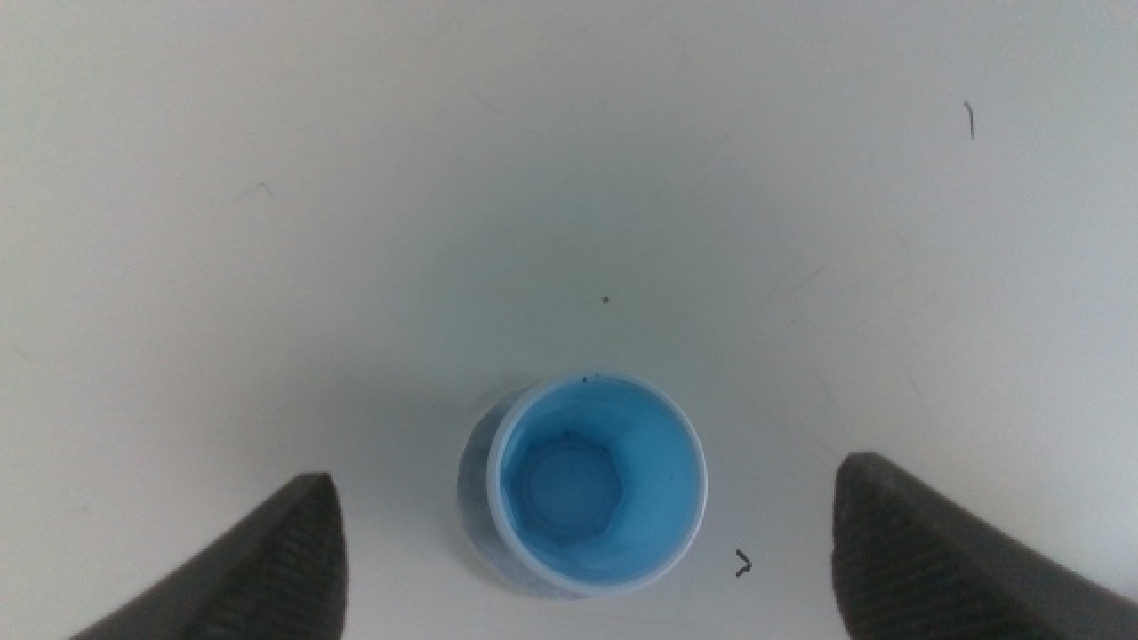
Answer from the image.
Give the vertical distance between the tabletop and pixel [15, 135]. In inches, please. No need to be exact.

It's 0 inches up.

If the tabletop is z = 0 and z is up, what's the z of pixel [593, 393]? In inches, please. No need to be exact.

It's 2 inches up.

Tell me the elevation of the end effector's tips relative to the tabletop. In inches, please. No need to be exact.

The drop is 9 inches.

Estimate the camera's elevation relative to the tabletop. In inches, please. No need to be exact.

It's 13 inches up.

